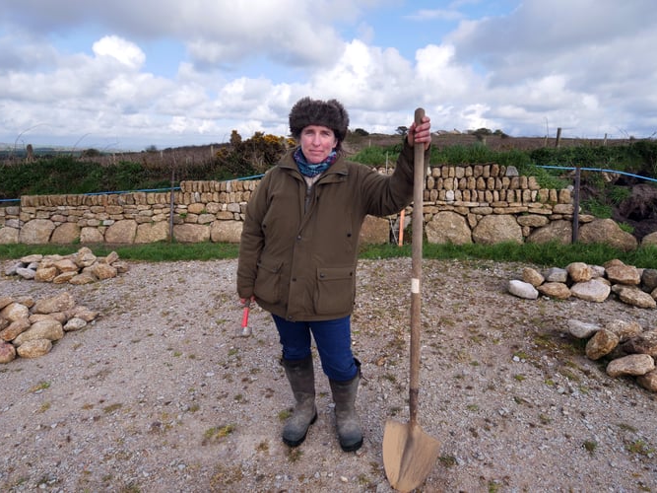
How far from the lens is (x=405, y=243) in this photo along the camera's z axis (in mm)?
8128

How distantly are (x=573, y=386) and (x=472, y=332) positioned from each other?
1.12m

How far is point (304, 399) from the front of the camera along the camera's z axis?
110 inches

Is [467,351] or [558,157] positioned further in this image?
[558,157]

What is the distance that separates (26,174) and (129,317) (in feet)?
32.6

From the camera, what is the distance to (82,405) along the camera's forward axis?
3229 millimetres

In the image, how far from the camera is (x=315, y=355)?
3.89 m

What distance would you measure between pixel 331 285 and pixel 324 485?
1.23 metres

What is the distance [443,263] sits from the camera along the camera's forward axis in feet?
21.6

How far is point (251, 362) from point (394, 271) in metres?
3.14

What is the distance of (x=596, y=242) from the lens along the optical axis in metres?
6.77

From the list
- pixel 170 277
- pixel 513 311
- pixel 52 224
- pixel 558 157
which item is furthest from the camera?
pixel 52 224

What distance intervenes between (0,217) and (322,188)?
40.7 feet

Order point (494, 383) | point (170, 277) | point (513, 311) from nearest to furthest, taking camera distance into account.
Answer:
1. point (494, 383)
2. point (513, 311)
3. point (170, 277)

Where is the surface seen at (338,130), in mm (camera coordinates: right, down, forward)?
(62, -701, 2335)

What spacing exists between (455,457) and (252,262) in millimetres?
1841

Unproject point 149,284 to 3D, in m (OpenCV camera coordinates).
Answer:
(-2.90, 0.61, 6.37)

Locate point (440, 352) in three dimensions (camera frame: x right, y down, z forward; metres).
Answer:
(1.12, 1.06, 3.81)

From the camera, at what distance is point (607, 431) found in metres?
2.69

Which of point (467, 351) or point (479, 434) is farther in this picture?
point (467, 351)

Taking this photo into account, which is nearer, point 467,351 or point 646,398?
point 646,398

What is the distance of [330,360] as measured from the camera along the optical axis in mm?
2459

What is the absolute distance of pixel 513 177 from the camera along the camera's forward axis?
7705 mm
